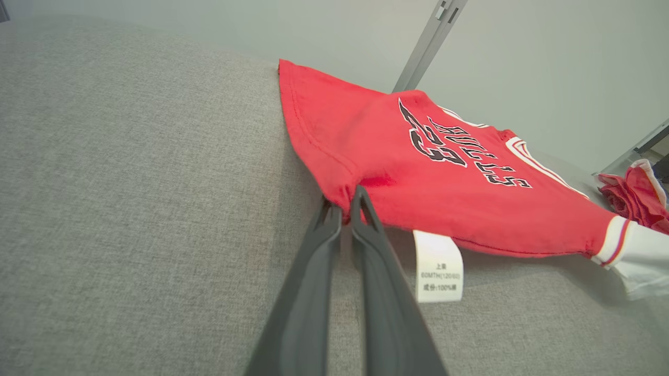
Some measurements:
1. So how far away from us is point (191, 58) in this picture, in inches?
11 in
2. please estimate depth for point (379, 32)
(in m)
0.59 m
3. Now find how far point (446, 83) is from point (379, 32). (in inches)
10 in
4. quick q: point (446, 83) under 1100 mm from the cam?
Yes
